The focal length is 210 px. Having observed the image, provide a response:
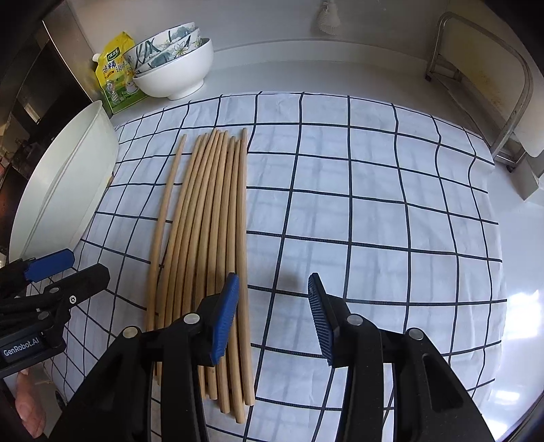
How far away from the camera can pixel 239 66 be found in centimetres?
28.4

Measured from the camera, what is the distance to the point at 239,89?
24.5 centimetres

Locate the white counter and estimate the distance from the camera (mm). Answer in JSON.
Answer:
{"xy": [306, 65], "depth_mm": 260}

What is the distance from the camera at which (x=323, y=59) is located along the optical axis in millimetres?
262

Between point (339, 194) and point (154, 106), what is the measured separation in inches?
13.59

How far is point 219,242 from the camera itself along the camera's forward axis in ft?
0.487

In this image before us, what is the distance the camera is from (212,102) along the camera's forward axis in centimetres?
20.3

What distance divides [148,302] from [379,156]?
0.763 ft

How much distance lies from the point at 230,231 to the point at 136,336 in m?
0.100

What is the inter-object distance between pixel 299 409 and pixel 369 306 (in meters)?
0.084

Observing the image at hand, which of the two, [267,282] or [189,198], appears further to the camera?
[189,198]

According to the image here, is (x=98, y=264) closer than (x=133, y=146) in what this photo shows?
Yes

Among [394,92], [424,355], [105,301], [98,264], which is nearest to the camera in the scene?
[424,355]

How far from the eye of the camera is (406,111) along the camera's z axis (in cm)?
15.1

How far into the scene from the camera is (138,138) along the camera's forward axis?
227mm

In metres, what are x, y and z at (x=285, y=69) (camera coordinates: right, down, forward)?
(0.018, -0.259, 0.259)

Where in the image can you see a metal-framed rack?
(490, 85)

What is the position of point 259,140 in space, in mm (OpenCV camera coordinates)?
(-14, -88, 188)

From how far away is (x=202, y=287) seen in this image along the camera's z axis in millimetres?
137
